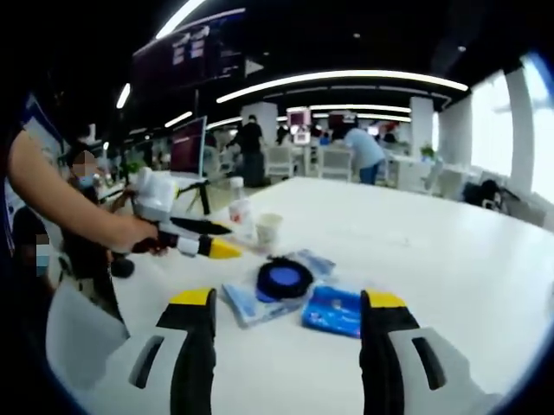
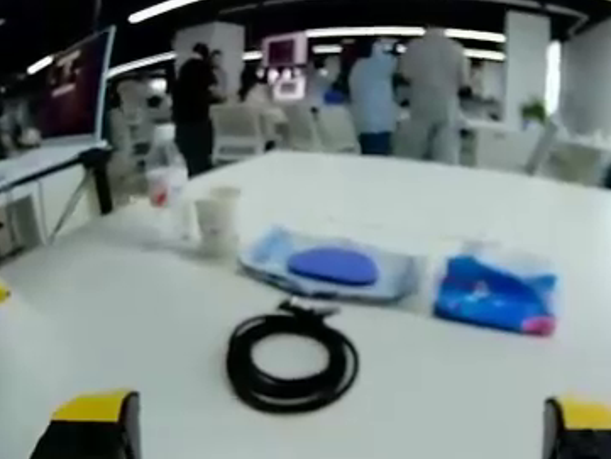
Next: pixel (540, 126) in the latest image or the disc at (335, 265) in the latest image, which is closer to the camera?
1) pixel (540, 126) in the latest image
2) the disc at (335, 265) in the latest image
2

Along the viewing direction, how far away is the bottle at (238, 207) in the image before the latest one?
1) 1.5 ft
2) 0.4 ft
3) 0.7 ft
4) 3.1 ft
1

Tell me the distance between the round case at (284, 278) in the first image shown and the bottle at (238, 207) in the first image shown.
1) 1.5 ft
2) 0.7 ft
2

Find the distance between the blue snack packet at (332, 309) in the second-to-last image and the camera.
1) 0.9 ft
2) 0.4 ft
1

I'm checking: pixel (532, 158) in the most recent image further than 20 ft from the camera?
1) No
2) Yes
1

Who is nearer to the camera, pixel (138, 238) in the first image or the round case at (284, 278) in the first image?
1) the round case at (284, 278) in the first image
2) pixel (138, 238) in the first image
2

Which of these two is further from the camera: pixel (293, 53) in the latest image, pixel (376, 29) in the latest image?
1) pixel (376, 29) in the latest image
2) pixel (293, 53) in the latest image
1

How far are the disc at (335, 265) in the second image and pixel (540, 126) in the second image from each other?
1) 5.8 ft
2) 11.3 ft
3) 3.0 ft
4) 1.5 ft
2

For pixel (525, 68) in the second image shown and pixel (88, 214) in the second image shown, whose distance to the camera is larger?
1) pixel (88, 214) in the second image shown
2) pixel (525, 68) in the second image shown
2

